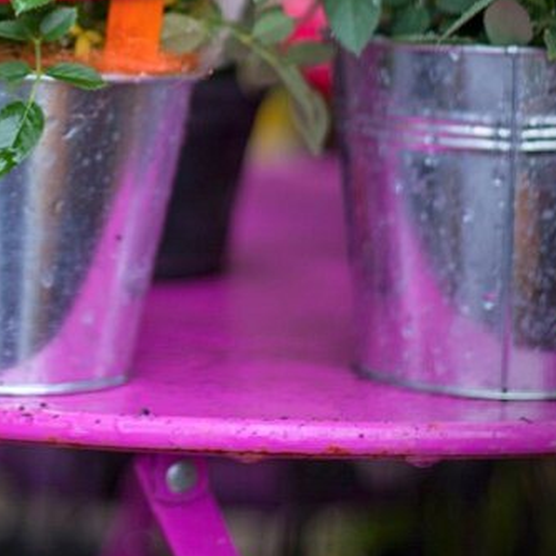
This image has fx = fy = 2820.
Estimate the distance from the camera to the galvanized metal bucket at (15, 230). 87 centimetres.
Estimate the distance from the camera to the metal bucket rim at (105, 75). 87 centimetres.
Estimate the distance from the camera to the black plastic plant pot. 106 centimetres.
Estimate the distance from the camera to the point at (357, 25). 87 centimetres.
